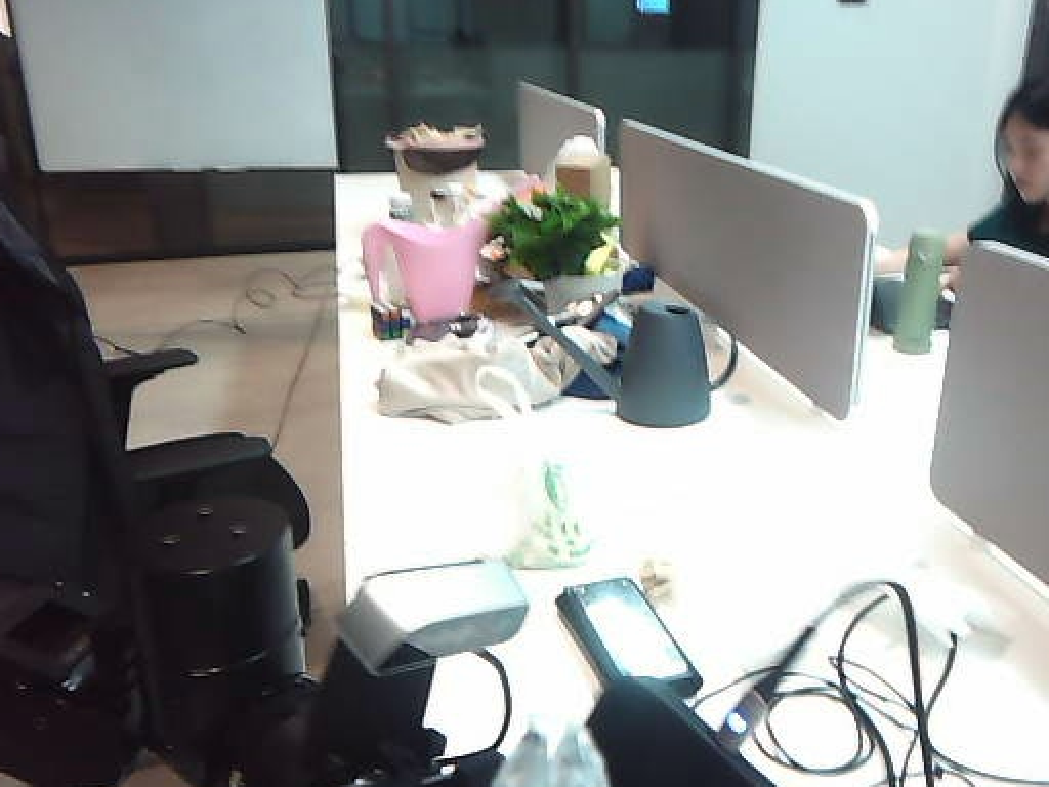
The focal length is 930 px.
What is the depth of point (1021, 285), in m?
0.94
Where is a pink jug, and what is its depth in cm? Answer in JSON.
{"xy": [439, 257], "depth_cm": 165.0}
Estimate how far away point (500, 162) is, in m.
4.18
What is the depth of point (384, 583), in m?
0.31
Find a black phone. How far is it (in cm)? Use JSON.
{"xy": [611, 619], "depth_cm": 89.5}
